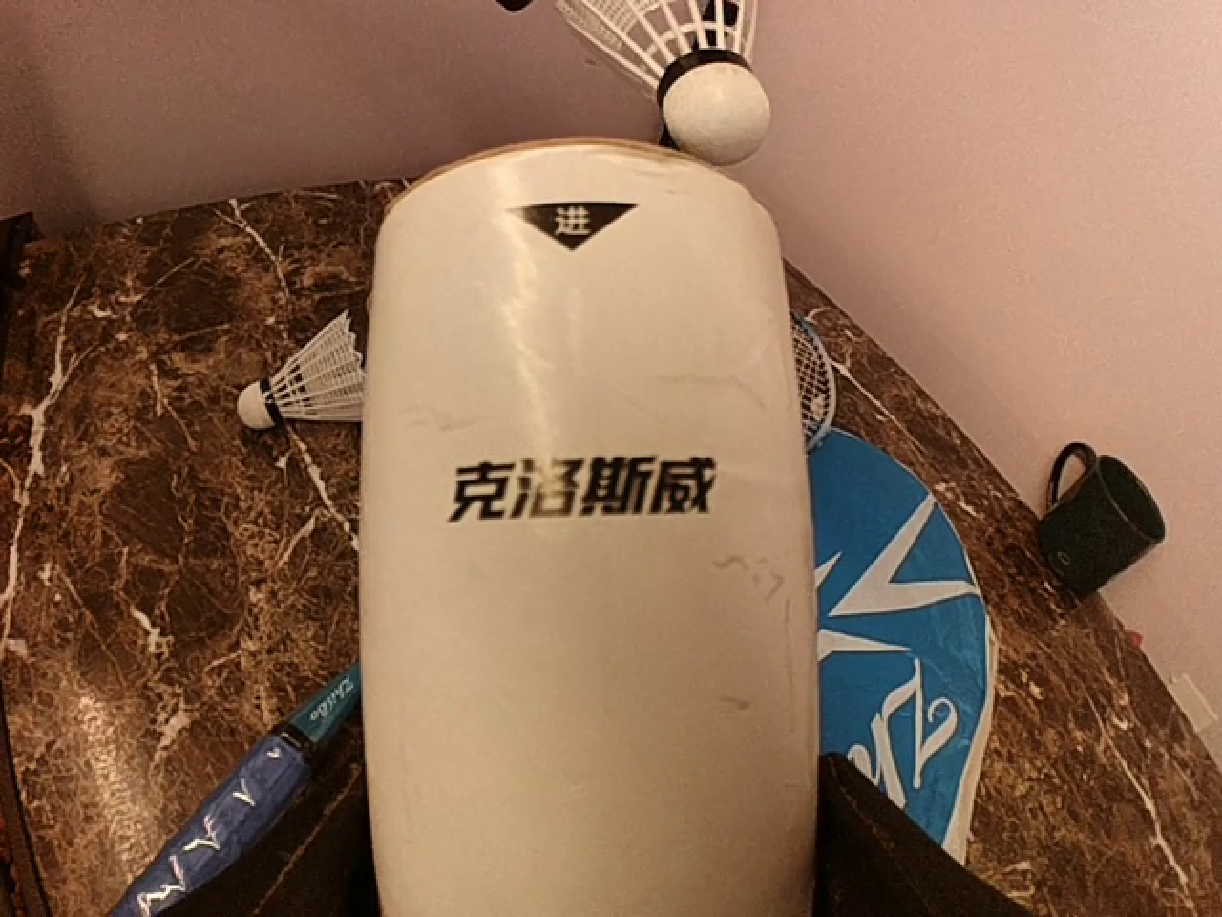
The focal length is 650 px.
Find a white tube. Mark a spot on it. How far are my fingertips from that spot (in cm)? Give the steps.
Where the fingertips would meet: at (595, 792), depth ≈ 9.4 cm
White tube: at (592, 736), depth ≈ 5.9 cm
Ahead = object depth - fingertip depth = 5.9 - 9.4 = -3.5 cm
Right of the fingertips ≈ 0.0 cm
Down from the fingertips ≈ -2.5 cm
Total distance = √(ahead² + right² + down²) = √((-3.5)² + 0.0² + (-2.5)²) = 4.3 cm
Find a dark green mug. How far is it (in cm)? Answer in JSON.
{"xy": [1096, 526], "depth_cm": 39.7}
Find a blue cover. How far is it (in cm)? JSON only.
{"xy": [905, 640], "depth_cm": 33.6}
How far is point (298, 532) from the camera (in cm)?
30.2
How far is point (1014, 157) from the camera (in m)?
0.450
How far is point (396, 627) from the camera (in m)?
0.066
